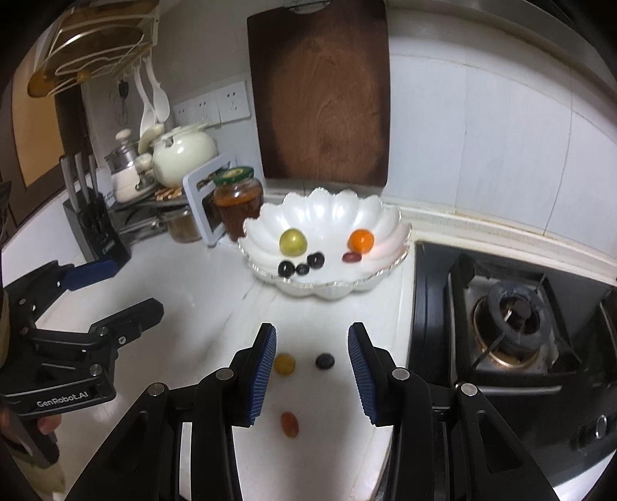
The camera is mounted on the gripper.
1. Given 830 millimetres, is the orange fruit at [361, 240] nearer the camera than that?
Yes
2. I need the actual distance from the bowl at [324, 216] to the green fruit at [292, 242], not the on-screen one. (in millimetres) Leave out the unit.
124
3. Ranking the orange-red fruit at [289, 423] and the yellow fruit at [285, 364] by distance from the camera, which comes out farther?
yellow fruit
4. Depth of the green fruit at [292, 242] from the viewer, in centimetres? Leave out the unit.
39.4
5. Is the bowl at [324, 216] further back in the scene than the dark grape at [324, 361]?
Yes
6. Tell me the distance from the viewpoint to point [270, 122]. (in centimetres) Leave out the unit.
40.9
